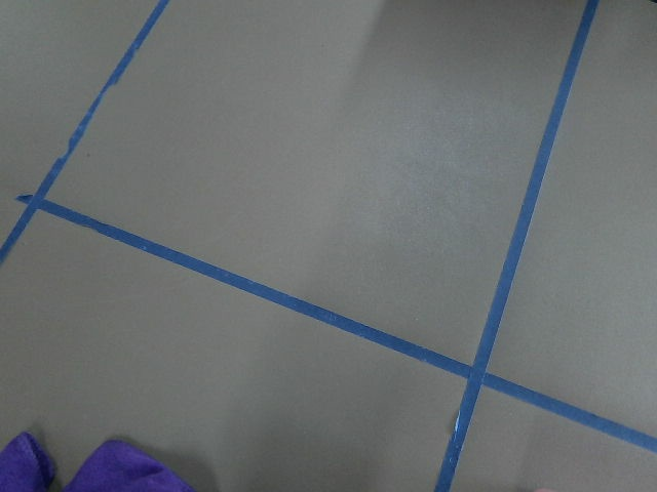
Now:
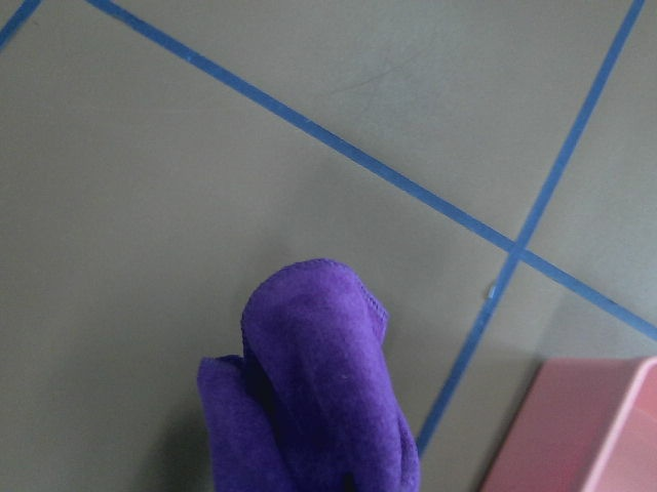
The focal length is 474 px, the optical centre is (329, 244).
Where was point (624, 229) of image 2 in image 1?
[592, 333]
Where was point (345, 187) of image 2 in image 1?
[293, 339]
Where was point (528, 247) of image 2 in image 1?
[487, 370]
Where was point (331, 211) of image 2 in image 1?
[282, 366]
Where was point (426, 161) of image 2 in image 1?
[368, 300]
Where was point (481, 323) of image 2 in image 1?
[451, 460]
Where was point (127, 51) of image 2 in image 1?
[94, 253]
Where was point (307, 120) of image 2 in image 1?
[251, 283]
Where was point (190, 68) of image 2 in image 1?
[146, 256]
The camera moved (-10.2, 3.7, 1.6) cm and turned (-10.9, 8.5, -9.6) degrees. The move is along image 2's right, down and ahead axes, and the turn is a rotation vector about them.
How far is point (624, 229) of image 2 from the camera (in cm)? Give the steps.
In image 1: (592, 333)
Lens distortion: small
With the camera's turn undone = (592, 333) rotated by (10.9, -8.5, 9.6) degrees = (492, 273)
Shift in x = 492 - 624 = -132 px
Pixels from centre = 492 - 329 = 163 px
Depth = (focal length · move right - pixels from centre · move ahead) / shift = (474 · (-10.2) - 163 · 1.6) / (-132) = (-4834.8 - 260.8) / (-132) = -5095.6 / (-132) = 38.6 cm
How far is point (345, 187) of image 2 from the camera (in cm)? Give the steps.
In image 1: (293, 339)
Lens distortion: small
With the camera's turn undone = (293, 339) rotated by (10.9, -8.5, 9.6) degrees = (214, 236)
Shift in x = 214 - 345 = -131 px
Pixels from centre = 214 - 329 = -115 px
Depth = (focal length · move right - pixels from centre · move ahead) / shift = (474 · (-10.2) - (-115) · 1.6) / (-131) = (-4834.8 - (-184)) / (-131) = -4650.8 / (-131) = 35.5 cm
